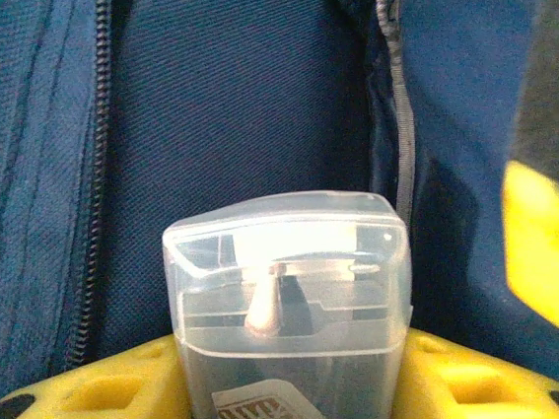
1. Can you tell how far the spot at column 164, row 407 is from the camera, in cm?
6.6 centimetres
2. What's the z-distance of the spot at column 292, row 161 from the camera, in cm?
11.9 centimetres
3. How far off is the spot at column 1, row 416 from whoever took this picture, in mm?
59 millimetres
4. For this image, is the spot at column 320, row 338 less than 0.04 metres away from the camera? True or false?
false
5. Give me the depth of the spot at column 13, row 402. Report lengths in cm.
6.2 centimetres
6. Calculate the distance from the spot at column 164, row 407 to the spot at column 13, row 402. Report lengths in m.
0.024 metres
